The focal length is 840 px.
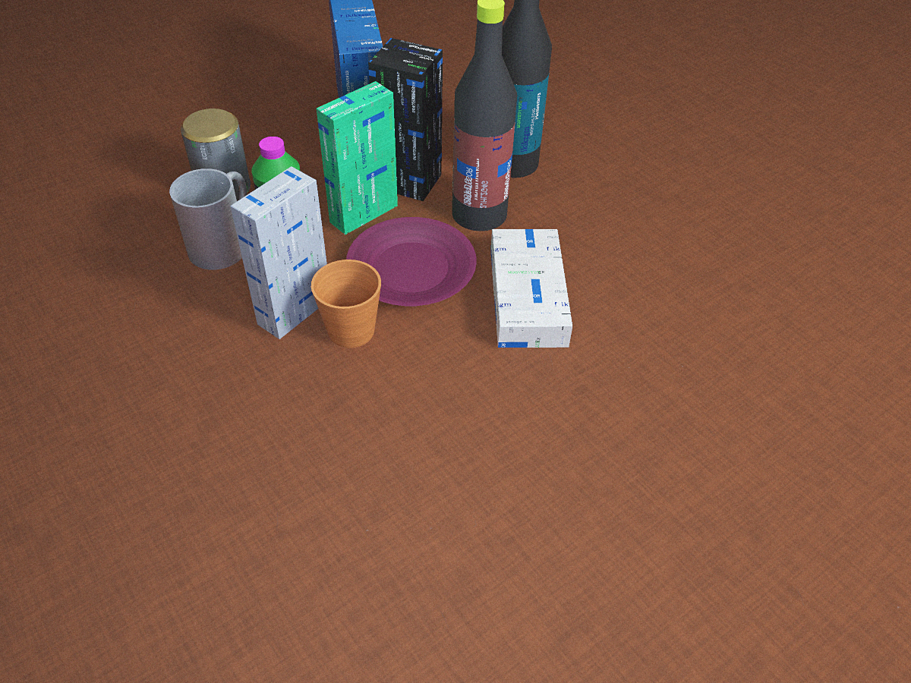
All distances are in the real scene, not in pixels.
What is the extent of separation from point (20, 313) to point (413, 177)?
522 millimetres

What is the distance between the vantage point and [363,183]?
109.2 centimetres

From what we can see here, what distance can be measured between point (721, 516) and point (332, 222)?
24.30 inches

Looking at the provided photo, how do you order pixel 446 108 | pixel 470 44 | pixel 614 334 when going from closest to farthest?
1. pixel 614 334
2. pixel 446 108
3. pixel 470 44

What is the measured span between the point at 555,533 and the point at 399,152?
559 mm

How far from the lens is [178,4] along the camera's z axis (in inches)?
60.40

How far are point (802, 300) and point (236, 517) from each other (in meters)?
0.728

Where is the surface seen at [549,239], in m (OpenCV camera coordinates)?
(0.119, -0.130, 1.072)

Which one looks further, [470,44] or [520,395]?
[470,44]

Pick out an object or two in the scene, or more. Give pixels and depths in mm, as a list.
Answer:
- bottle [483, 128]: 1016 mm

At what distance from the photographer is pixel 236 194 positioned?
1.155 metres

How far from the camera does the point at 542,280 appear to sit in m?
1.022

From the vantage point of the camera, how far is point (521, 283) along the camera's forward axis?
40.07 inches

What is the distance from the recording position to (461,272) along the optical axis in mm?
1065

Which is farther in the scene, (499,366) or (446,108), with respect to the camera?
(446,108)

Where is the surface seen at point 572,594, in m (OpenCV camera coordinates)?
(0.110, 0.239, 0.796)

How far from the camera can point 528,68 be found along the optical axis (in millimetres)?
1086

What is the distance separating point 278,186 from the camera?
2.955 feet
